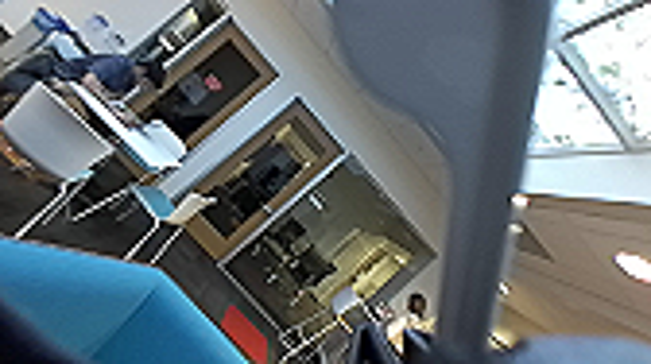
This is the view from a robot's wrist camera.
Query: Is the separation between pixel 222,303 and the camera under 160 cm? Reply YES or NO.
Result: NO
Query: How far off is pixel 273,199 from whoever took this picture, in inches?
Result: 192.3 in
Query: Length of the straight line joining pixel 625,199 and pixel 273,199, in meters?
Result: 3.736 m
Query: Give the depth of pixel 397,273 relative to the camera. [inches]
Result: 203.1 in
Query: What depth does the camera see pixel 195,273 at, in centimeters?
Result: 380.1 cm
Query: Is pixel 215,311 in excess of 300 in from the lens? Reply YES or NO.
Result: NO
